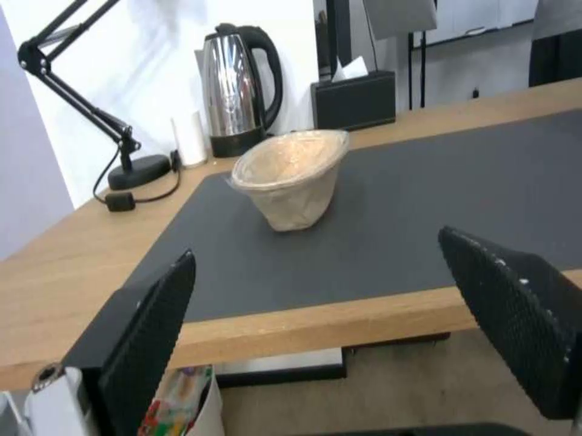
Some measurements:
Measured from the camera, point (x=429, y=220) is 12.0 inches away.
Compared with point (x=366, y=260), point (x=443, y=99) is farther from the lens by 92.4 inches.
The camera's distance to point (x=185, y=102) comes out to 33.0 inches.
The additional distance from the camera to point (x=249, y=89), beyond point (x=142, y=266), is 14.2 inches.
Relative to the camera, point (x=445, y=48) sits at a depth of 96.2 inches.
Point (x=142, y=266) and point (x=366, y=260) are 9.9 inches apart.
Point (x=445, y=48) and point (x=249, y=89) are 94.4 inches apart.
